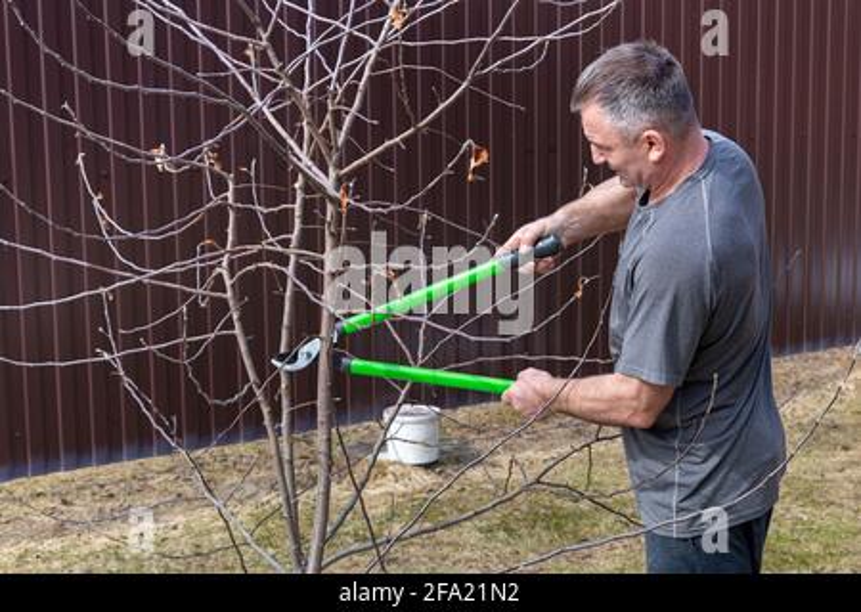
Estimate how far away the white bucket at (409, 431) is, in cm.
518.8
